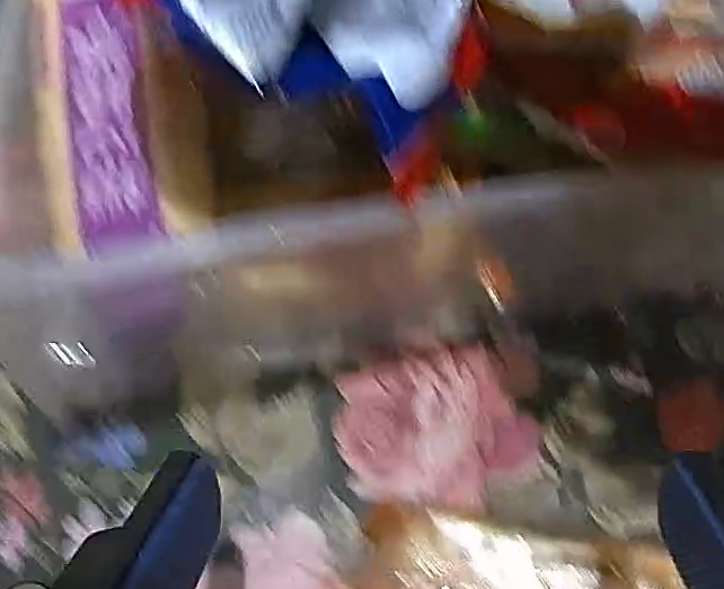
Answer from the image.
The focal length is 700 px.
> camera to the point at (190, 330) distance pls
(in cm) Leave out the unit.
15.6
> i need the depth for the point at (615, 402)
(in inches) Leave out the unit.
7.7
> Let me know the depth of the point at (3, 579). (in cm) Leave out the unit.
16.0
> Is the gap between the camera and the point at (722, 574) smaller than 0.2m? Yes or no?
Yes
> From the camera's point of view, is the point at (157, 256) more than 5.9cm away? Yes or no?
Yes
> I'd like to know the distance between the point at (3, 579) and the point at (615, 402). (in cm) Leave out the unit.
18.3
